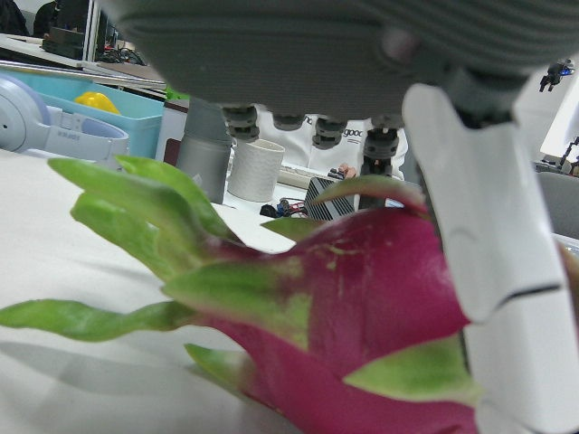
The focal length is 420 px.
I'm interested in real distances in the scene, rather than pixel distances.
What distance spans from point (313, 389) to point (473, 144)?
0.306 feet

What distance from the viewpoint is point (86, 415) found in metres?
0.16

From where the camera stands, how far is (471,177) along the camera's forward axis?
0.07m

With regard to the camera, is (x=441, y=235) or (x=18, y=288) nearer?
(x=441, y=235)

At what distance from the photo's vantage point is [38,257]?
24.6 centimetres

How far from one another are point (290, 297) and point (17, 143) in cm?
40.6

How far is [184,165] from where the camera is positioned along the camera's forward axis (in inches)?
23.29

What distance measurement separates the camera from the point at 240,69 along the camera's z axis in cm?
8.6

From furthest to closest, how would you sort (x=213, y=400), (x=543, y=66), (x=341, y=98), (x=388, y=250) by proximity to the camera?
(x=213, y=400) → (x=388, y=250) → (x=341, y=98) → (x=543, y=66)

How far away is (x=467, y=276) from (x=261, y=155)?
0.62m

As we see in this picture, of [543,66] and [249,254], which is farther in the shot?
[249,254]

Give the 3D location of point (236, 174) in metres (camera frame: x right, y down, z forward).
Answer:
(-0.092, -0.068, 0.702)

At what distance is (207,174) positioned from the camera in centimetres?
59.4

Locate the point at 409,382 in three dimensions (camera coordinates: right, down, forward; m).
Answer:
(0.029, 0.040, 0.101)

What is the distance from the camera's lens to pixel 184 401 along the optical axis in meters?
0.17

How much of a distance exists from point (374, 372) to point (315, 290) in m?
0.03

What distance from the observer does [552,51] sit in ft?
0.21

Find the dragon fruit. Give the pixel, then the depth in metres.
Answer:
(361, 307), 0.110 metres
